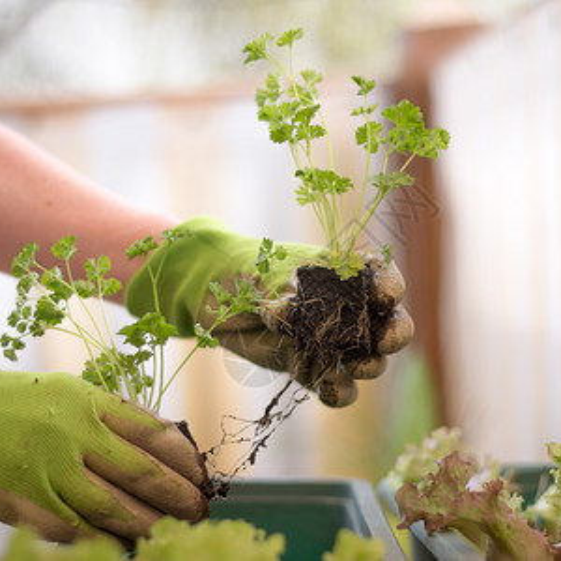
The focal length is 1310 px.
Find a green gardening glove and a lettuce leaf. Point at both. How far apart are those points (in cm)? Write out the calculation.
Green gardening glove: pixel (264, 326), depth ≈ 71.5 cm
Lettuce leaf: pixel (427, 457), depth ≈ 77.0 cm
Difference in the image plane ≈ 12.2 cm
Depth difference = 77.0 − 71.5 = 5.5 cm
Total distance = √(difference in the image plane² + depth difference²) = √(12.2² + 5.5²) = 13.4 cm
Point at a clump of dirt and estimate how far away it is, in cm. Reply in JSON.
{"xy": [335, 315], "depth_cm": 65.9}
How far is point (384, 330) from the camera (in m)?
0.67
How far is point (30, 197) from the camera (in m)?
0.76
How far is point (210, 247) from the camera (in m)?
0.73
